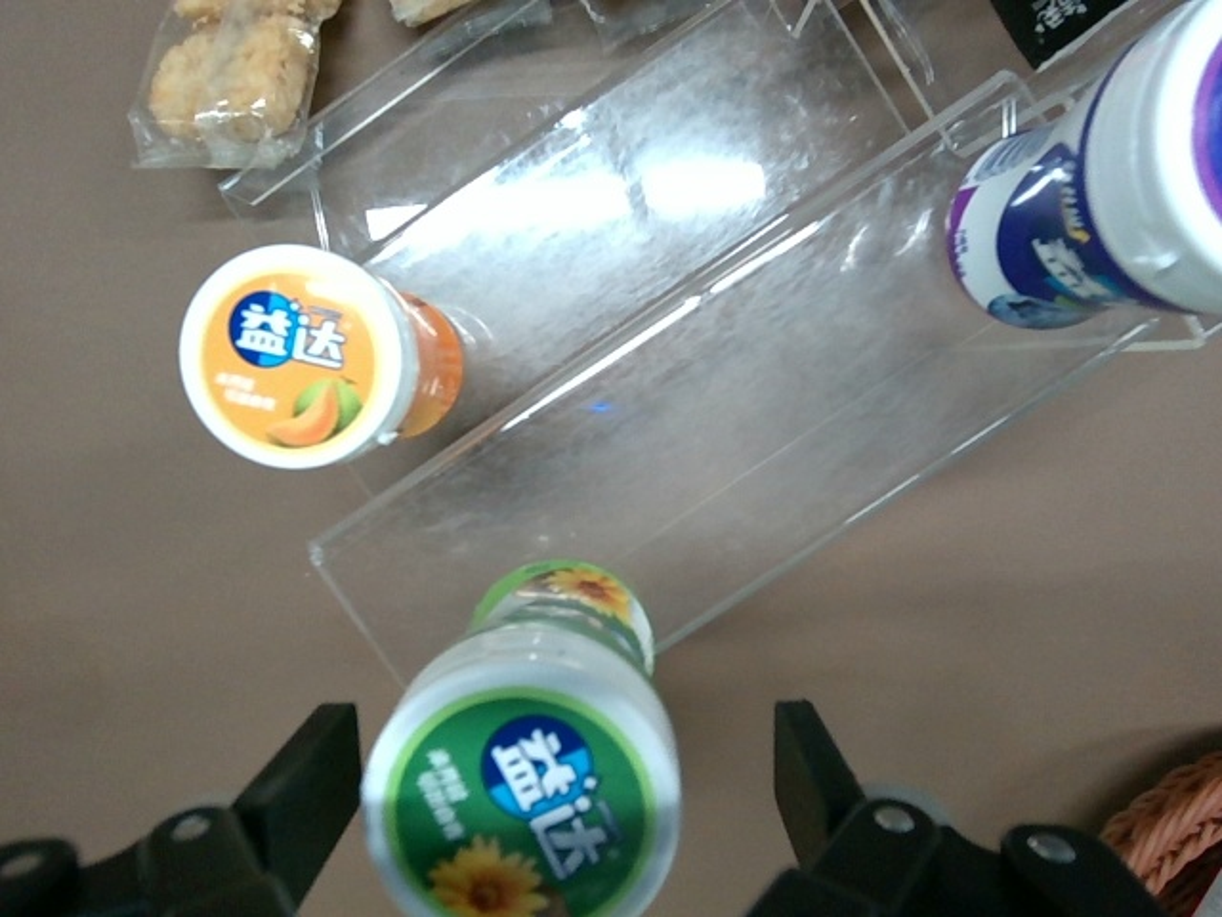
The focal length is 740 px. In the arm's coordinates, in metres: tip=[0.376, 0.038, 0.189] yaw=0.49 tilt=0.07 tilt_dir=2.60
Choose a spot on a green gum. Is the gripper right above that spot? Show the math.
Green gum: pixel (522, 784)
Where the gripper would land: (573, 712)
Error right in the image ≈ -0.005 m
Error up in the image ≈ 0.003 m
Image right, in the arm's axes = (cos(yaw), sin(yaw)) = (cos(0.49), sin(0.49)) = (0.882, 0.471)
Image up, in the arm's axes = (-sin(yaw), cos(yaw)) = (-0.471, 0.882)
Move = error right × image right + error up × image up = -0.005 × (0.882, 0.471) + 0.003 × (-0.471, 0.882) = (-0.006, 0.000) m
Goal = tip + move = (0.376, 0.038) + (-0.006, 0.000) = (0.370, 0.038) m
Length of the move = √((-0.006)² + 0.000²) = 0.006 m
Lined up (within 0.02 m)? 0.006 < 0.02, so yes
